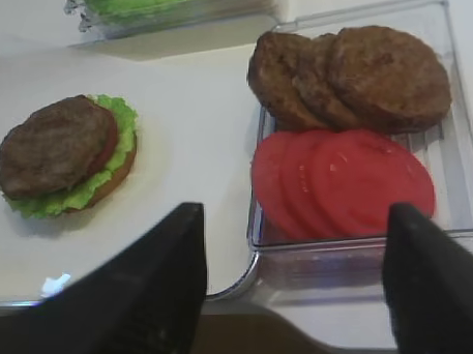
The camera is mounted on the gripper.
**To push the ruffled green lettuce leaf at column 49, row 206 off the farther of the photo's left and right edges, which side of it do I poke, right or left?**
Left

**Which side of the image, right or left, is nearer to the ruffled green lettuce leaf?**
Left

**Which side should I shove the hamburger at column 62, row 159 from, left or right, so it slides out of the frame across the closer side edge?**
Right

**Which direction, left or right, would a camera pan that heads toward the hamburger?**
Left

